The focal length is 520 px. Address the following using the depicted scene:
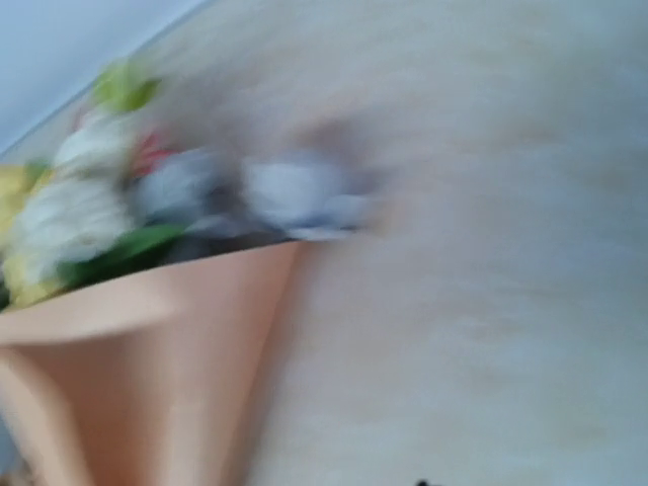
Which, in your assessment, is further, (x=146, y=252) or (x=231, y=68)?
(x=231, y=68)

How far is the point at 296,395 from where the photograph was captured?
0.852 feet

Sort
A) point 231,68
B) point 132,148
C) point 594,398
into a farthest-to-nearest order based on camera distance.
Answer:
point 231,68, point 132,148, point 594,398

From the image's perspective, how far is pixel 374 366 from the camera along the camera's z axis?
0.24 meters

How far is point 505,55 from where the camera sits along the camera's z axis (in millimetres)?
247

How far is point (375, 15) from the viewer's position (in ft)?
1.00

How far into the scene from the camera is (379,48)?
0.30 m

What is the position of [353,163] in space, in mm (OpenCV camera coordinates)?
(19, -44, 283)

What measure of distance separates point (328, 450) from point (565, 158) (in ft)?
0.58

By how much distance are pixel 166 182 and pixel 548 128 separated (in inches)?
7.63

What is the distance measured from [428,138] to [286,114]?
0.10m

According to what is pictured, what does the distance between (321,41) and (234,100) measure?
3.00 inches

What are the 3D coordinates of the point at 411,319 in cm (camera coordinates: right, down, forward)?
(4.3, 3.6, 23.8)

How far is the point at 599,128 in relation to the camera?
0.694 feet

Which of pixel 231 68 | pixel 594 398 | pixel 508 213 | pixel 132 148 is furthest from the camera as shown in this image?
pixel 231 68

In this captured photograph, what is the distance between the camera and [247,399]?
26.8 cm

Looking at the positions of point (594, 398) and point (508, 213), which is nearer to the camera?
point (594, 398)

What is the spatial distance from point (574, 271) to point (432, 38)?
153mm

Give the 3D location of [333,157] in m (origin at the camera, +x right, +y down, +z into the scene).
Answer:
(0.008, -0.049, 0.292)

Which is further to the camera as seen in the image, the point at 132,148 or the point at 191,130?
the point at 191,130

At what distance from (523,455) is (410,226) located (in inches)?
4.65

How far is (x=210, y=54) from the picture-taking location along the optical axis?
393 mm

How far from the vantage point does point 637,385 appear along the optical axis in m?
0.18
